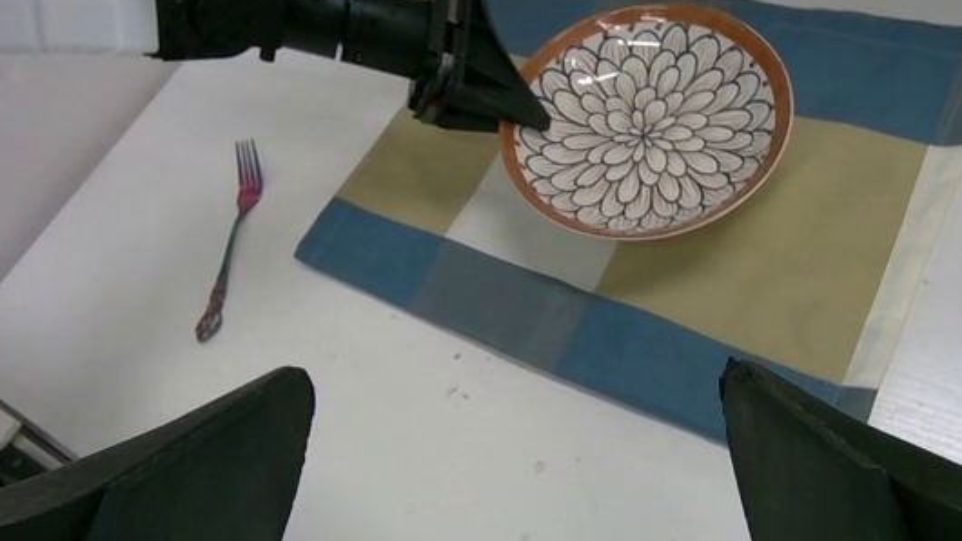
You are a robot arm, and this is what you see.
Quick check: width of the plate (cm)? Round it. -> Something like 17 centimeters.
Distance from camera: which is greater, the cloth near (801, 282) or the fork? -> The fork, by depth.
Tell me the distance from the viewpoint to the plate. Report lengths in cm. Round it. -> About 54 centimeters.
Please give distance of the fork near (249, 198) from the cloth near (801, 282). Report lengths in cm. Round it. -> Close to 50 centimeters.
